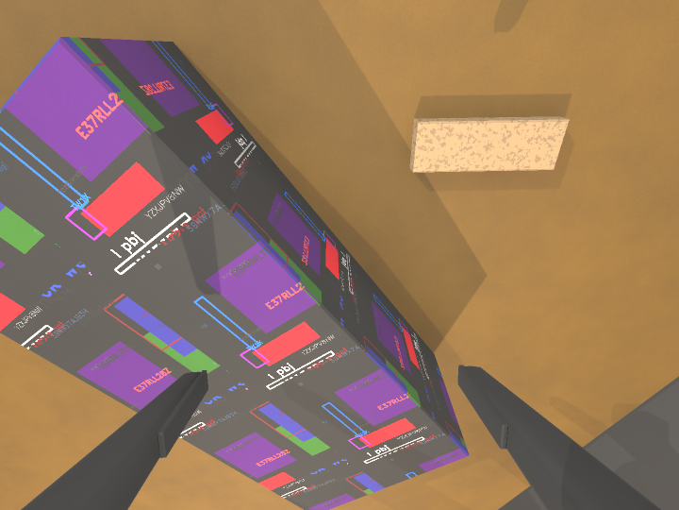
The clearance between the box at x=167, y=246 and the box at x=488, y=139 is 0.050 m.
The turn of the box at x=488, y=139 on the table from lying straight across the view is 1 deg.
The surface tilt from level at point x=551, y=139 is 0 deg.
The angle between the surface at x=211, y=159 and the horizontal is 90 deg.
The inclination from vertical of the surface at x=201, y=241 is 90 deg.
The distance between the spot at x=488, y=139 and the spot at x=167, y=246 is 0.134 m.
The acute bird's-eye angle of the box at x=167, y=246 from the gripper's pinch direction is 54 deg.
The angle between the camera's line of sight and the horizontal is 59 deg.
